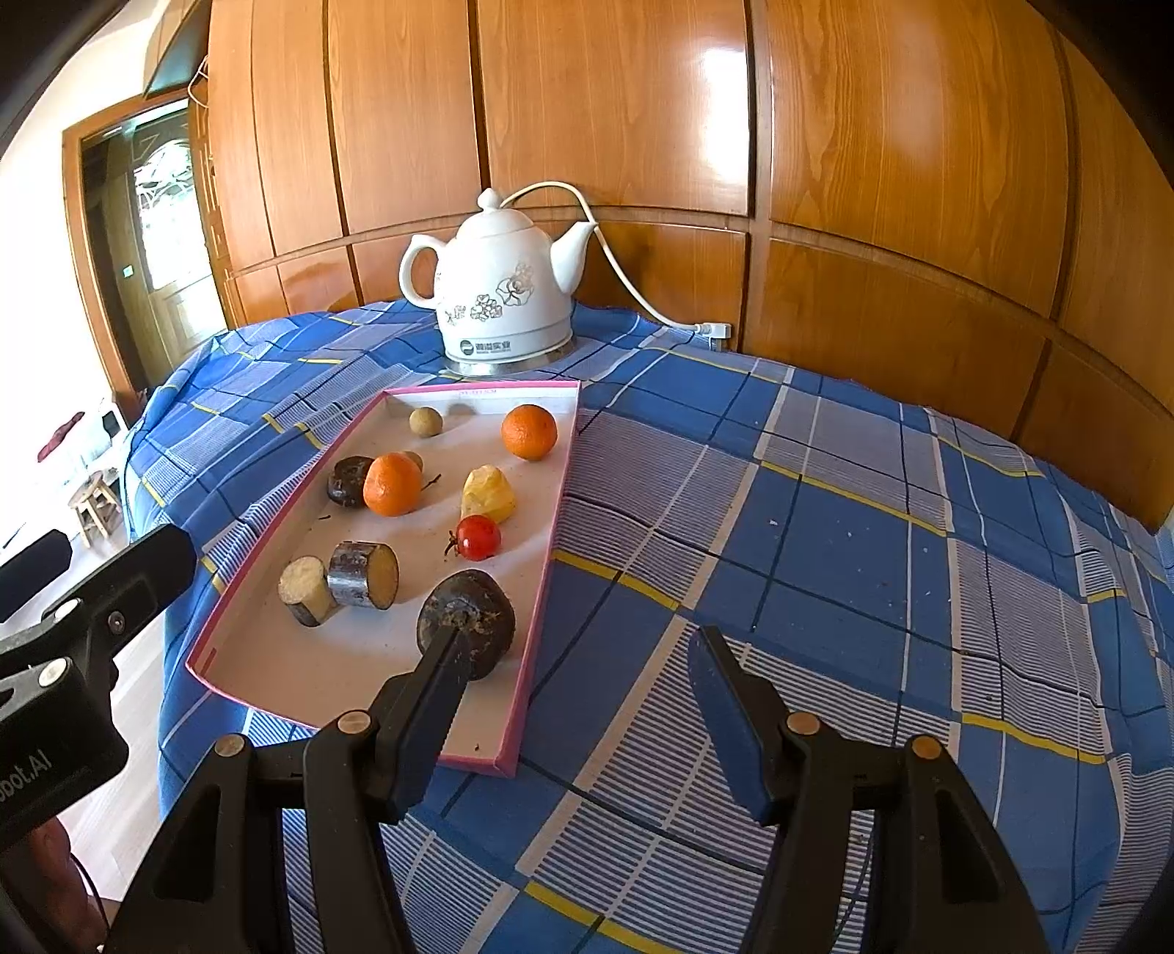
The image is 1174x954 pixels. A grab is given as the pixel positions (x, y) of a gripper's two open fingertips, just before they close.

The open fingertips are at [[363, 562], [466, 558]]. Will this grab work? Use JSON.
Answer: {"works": false, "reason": "blocked"}

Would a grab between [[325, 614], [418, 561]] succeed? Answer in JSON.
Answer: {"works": true}

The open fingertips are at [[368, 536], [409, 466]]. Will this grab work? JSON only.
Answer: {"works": true}

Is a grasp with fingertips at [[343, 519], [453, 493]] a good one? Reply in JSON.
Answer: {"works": true}

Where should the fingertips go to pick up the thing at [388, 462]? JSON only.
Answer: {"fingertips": [[359, 528], [433, 473]]}

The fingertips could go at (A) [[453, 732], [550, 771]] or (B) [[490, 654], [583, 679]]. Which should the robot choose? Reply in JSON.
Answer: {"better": "B", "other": "off_balance"}

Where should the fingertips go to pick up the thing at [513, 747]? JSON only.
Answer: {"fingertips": [[522, 593], [575, 602]]}

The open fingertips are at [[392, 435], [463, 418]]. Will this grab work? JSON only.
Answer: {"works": true}

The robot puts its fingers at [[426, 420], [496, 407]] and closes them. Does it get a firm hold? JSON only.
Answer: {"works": false, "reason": "finger_hits_object"}

